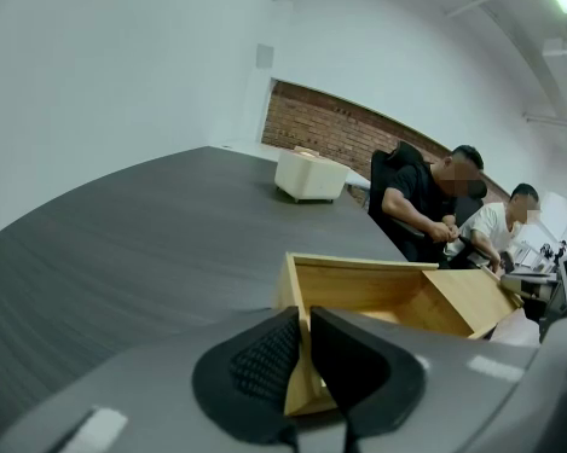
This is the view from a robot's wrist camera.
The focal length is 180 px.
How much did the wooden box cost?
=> The photo doesn't show what it cost, so I can't tell.
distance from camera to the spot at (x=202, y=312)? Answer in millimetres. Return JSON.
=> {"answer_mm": 174}
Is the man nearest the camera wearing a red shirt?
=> No, it's black.
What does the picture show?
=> A gripper reaches toward an open wooden box on a dark table, with a pale box farther back and two seated people working at the right.
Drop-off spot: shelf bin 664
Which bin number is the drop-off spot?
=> The drop-off spot is shelf bin 664.
